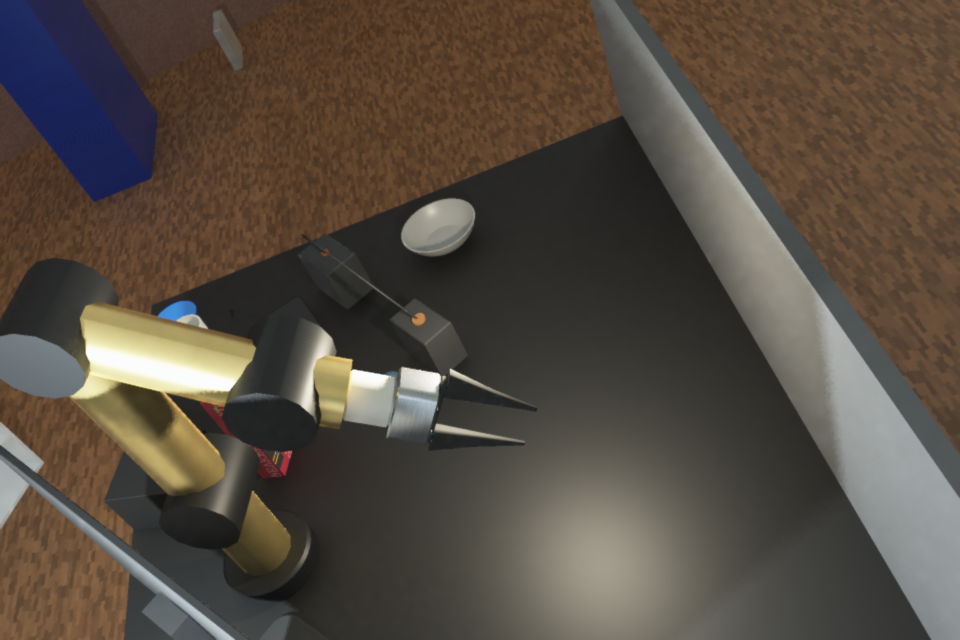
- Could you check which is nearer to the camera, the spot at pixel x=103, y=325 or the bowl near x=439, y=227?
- The spot at pixel x=103, y=325
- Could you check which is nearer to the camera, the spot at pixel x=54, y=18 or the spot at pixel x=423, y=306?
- The spot at pixel x=423, y=306
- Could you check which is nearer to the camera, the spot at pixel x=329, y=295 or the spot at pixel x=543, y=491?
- The spot at pixel x=543, y=491
